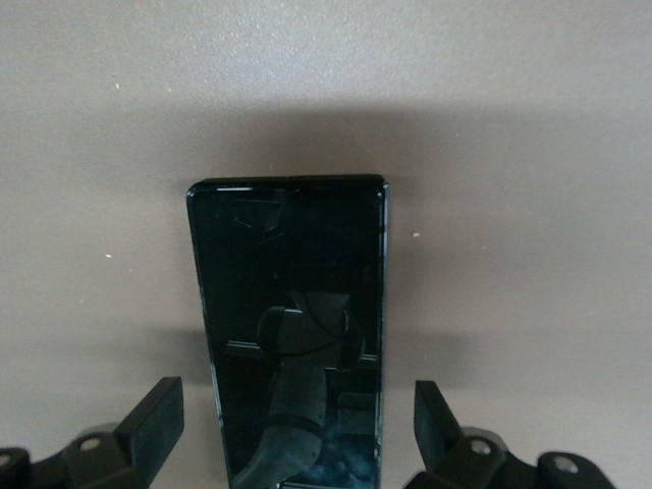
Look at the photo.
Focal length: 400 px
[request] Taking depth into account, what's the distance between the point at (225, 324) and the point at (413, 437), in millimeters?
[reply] 106
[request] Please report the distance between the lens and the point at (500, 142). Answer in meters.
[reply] 0.138
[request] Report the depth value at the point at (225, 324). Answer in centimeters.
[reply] 15.3
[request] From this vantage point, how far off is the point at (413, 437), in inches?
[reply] 7.3
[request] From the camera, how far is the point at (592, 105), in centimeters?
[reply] 13.3
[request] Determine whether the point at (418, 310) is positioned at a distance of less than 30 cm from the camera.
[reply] yes
